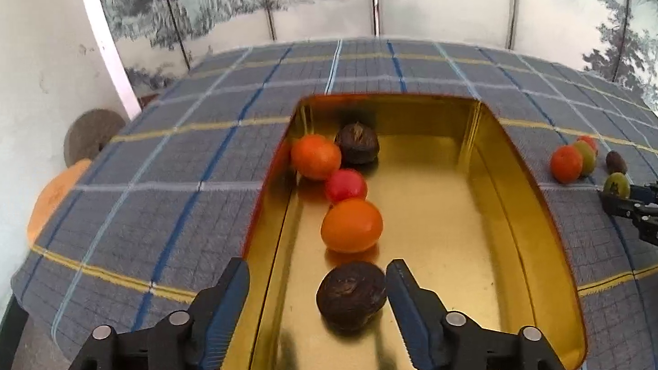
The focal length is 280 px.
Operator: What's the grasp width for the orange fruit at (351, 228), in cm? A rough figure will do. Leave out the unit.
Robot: 4
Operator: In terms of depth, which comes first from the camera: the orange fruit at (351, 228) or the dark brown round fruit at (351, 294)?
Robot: dark brown round fruit
